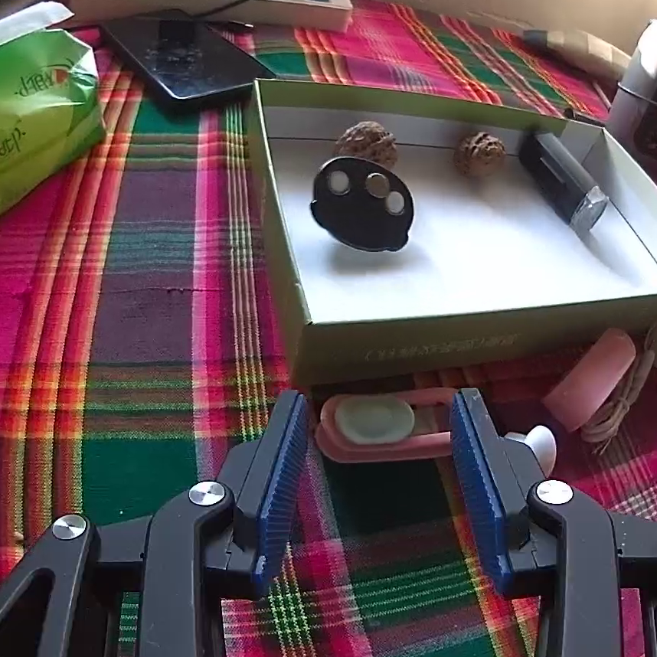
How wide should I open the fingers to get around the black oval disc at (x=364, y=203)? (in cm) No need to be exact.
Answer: 4 cm
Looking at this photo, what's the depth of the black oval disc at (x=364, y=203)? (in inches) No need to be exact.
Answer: 7 in
